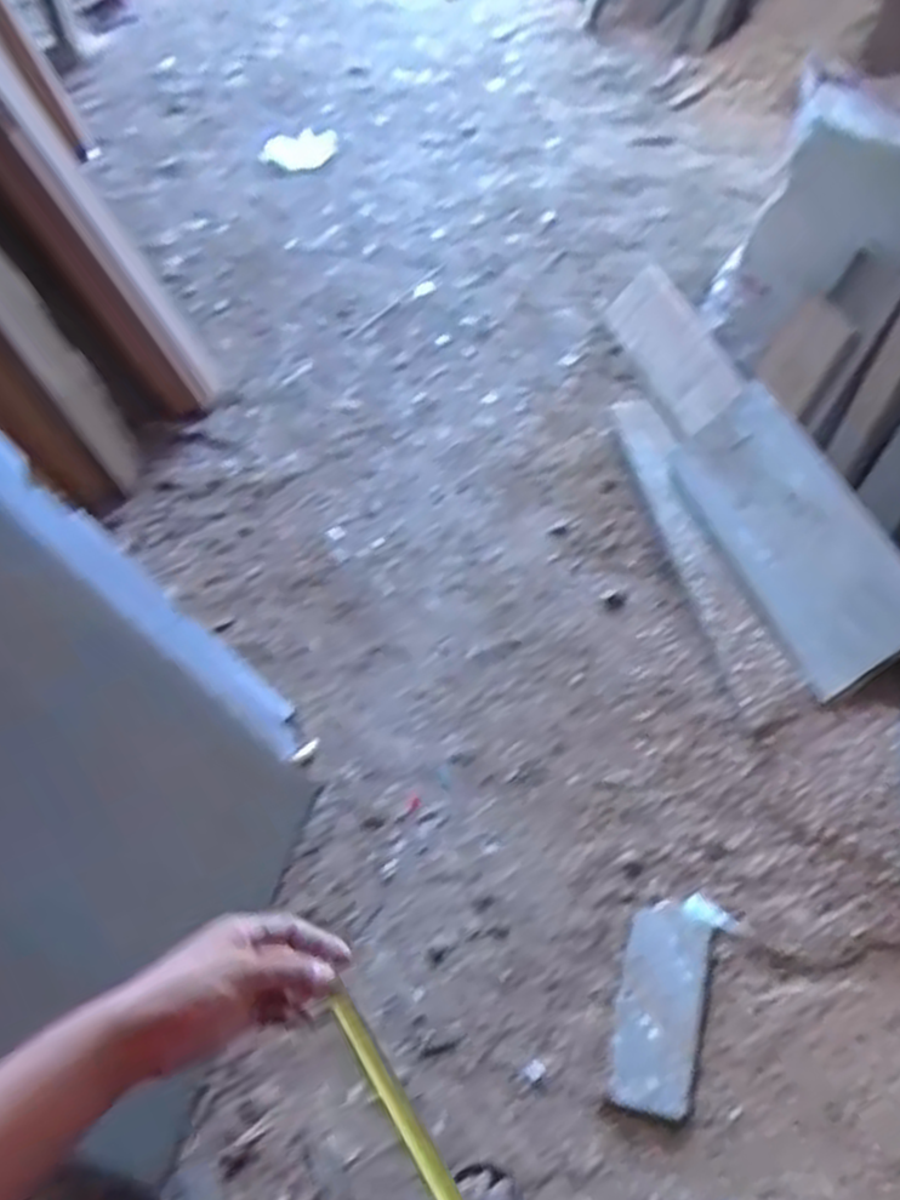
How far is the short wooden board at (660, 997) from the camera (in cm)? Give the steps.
Opposite edges: (675, 902), (645, 1114)
Physical span ≈ 31.8 cm
Span in pixels = √((675 - 645)² + (1114 - 902)²) = 214 px
Focal length ≈ 970 px
Distance from the camera = focal length · physical span / span in pixels = 970 · 31.8 / 214 = 144.1 cm
